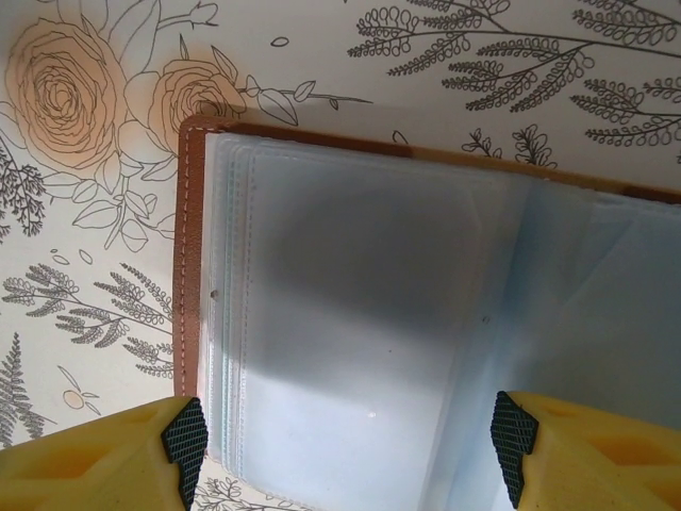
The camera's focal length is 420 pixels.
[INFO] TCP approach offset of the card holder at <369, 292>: 1 cm
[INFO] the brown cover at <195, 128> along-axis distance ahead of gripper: 4 cm
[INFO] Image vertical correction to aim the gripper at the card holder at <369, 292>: up
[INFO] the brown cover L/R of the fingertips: left
